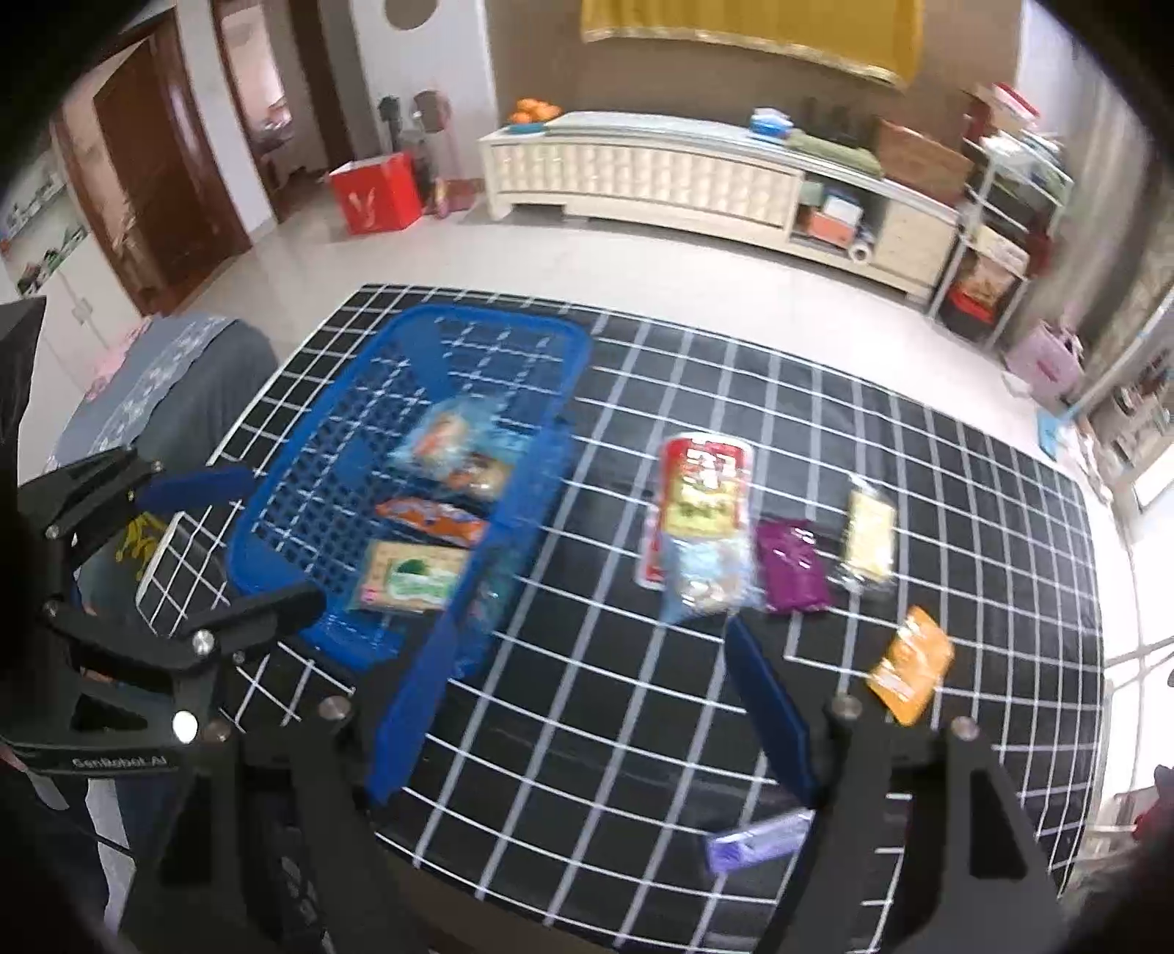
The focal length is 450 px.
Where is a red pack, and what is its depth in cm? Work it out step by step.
Pixel: (701, 485)
Edges: (651, 504), (748, 523)
Apparent span = sqrt((748 - 651)^2 + (523 - 504)^2) = 99 px
True span: about 8.3 cm
Distance from the camera = focal length * true span / apparent span = 450 * 8.3 / 99 = 37.7 cm
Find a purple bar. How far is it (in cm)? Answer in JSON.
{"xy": [760, 837], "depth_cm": 21.6}
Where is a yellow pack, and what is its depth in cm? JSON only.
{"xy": [870, 536], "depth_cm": 32.6}
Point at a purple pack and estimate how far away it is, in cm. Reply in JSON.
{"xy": [789, 566], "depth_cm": 32.8}
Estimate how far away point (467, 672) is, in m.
0.29
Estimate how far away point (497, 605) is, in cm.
30.4
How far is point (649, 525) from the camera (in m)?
0.36
